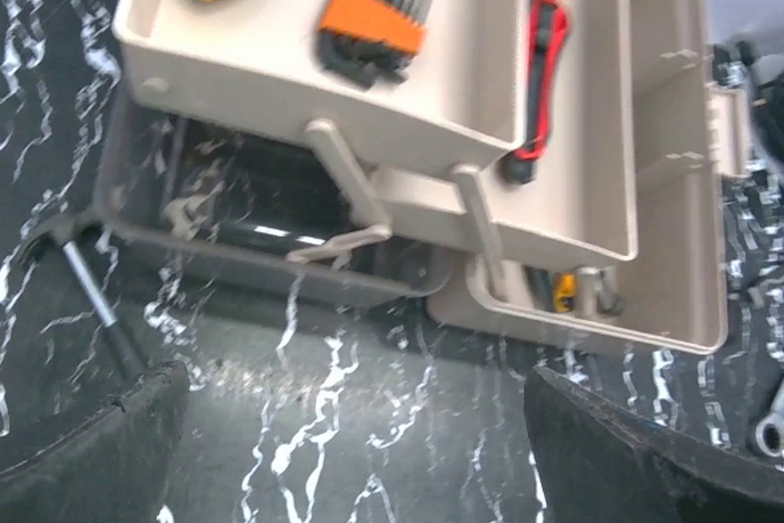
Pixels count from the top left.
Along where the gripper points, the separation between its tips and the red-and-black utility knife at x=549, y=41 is 30.9 centimetres.
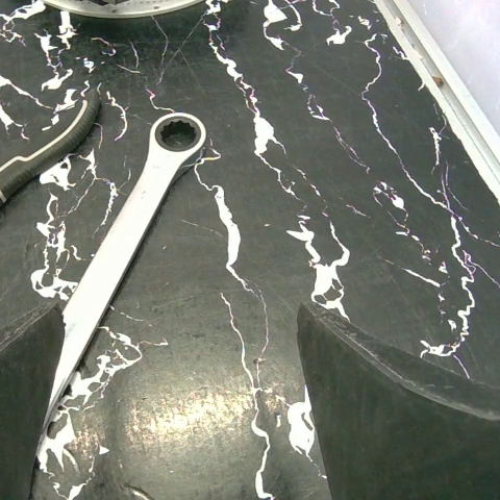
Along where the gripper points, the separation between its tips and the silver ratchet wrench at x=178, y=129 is 14.4 centimetres.
